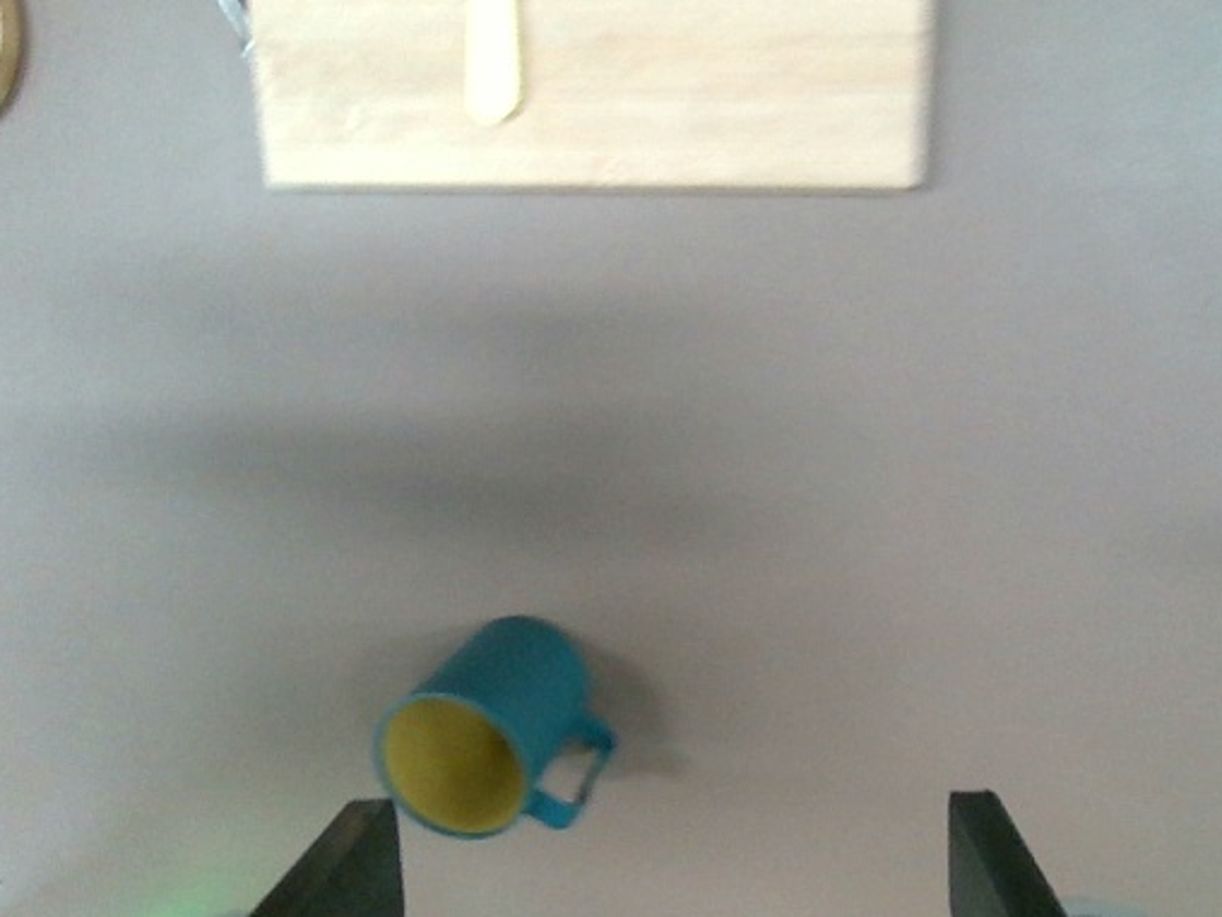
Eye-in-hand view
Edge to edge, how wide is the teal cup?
11.1cm.
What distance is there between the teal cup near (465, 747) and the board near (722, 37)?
38.2cm.
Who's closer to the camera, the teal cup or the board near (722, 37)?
The board.
